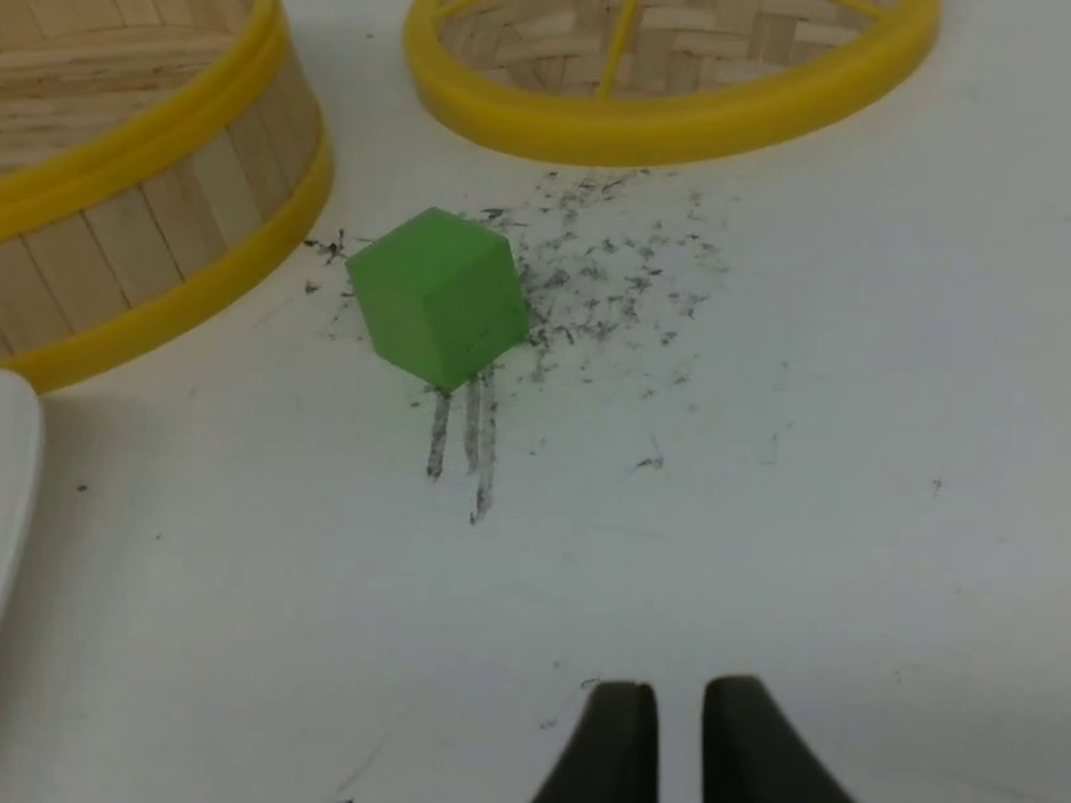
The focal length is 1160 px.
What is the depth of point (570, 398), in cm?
32.4
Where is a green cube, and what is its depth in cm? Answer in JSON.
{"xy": [433, 275], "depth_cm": 31.8}
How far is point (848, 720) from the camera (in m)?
0.24
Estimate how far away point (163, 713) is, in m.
0.26
